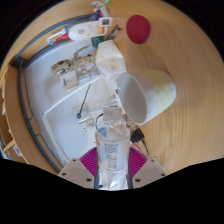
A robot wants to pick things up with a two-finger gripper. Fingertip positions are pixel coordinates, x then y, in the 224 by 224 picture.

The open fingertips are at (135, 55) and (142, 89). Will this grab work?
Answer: Yes

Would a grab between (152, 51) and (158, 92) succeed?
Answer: No

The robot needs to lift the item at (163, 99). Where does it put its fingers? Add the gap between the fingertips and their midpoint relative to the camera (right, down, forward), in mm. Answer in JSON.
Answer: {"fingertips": [[133, 67], [165, 111]], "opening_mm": 90, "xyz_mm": [55, -38, 120]}

